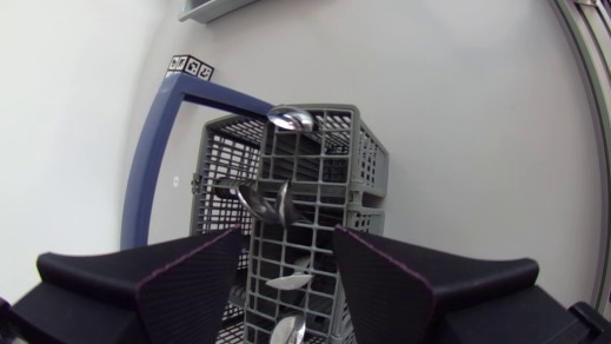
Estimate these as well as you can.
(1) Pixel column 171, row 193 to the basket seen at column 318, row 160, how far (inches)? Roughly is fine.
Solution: approximately 14 in
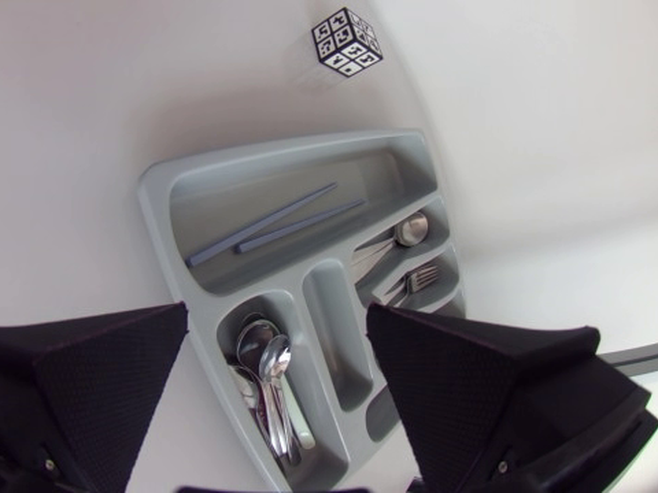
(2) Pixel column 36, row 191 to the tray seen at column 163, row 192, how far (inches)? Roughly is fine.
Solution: approximately 3 in
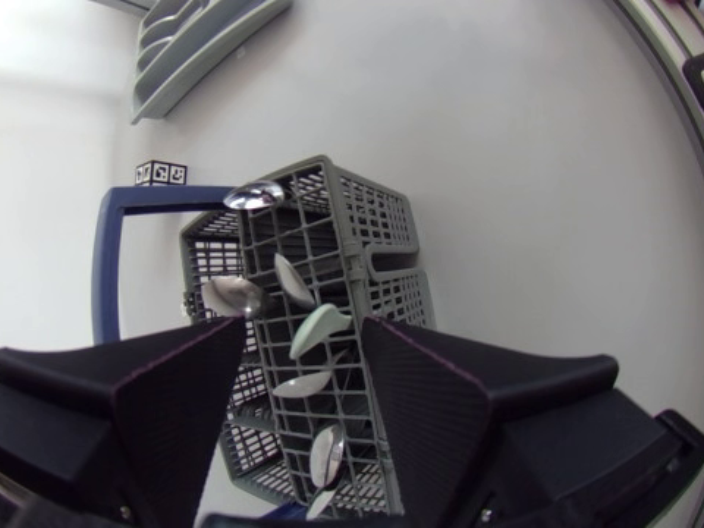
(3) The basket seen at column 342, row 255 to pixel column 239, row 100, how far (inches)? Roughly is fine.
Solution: approximately 13 in
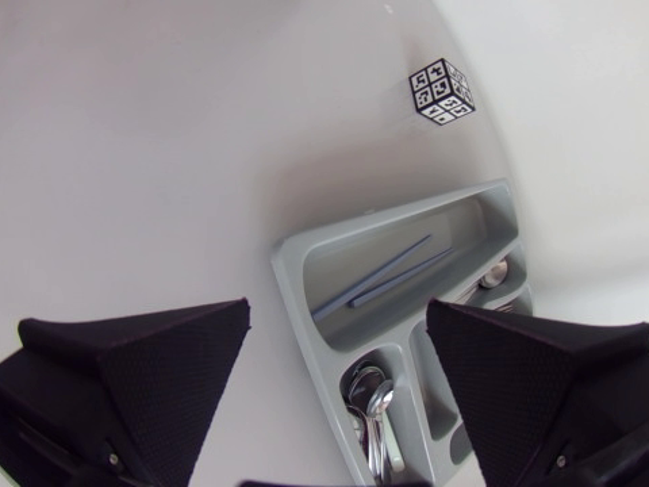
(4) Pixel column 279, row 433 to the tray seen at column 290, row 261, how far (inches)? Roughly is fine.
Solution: approximately 5 in
